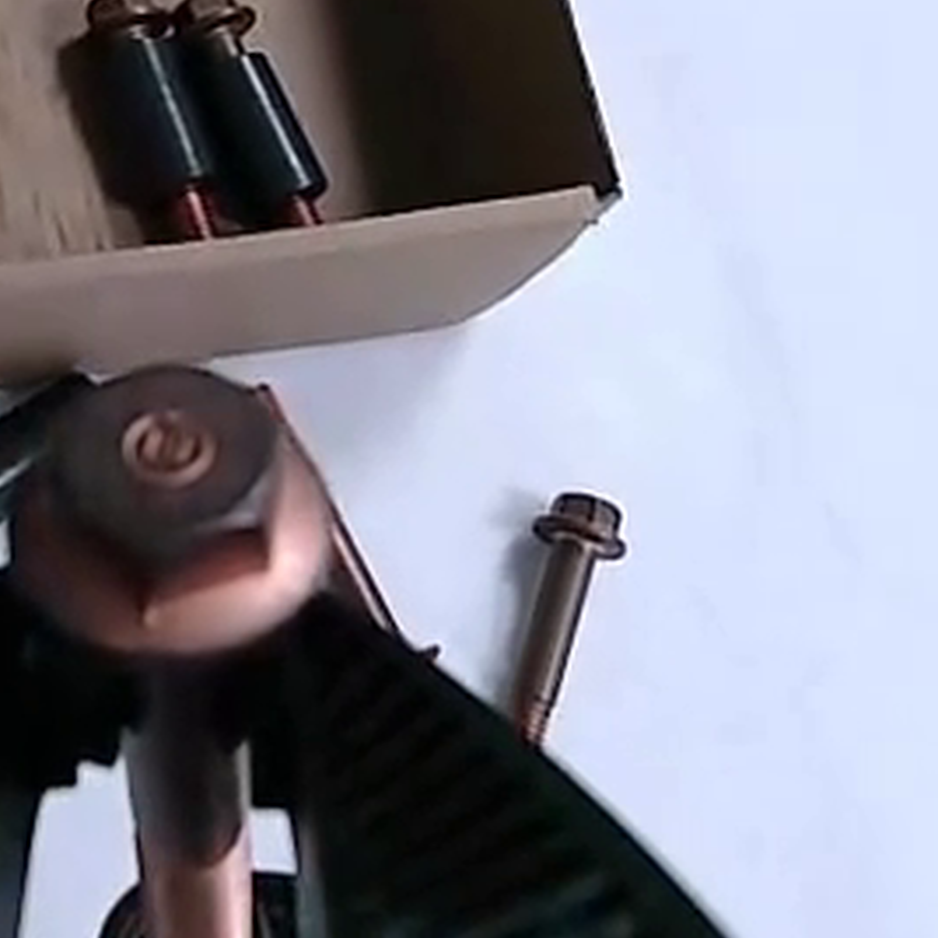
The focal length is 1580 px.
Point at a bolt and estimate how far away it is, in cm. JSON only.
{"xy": [579, 533], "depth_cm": 33.5}
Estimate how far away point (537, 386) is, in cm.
35.8
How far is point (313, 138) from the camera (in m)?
0.361
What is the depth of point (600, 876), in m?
0.096
